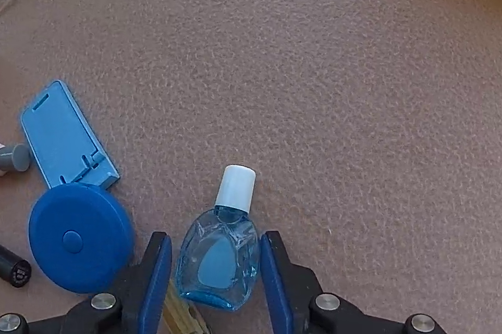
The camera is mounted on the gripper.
Q: After releasing the blue round disc, which way in the camera image should the wrist move to get to the blue dropper bottle near (x=217, y=269), right or left?
A: right
Q: On which side should I place a label so it sits over the blue round disc, left or right?
A: left
